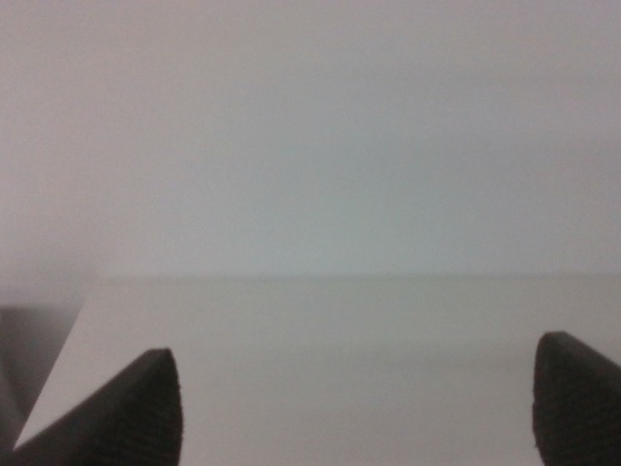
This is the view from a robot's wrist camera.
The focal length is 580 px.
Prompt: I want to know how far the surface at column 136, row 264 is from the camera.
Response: 64.9 cm

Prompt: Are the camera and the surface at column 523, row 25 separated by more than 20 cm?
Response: yes

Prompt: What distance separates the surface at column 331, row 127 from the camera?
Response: 57.3 cm

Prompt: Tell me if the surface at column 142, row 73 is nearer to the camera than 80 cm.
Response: yes

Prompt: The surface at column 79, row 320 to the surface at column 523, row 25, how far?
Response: 51.4 cm

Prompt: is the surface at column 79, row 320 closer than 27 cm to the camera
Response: no

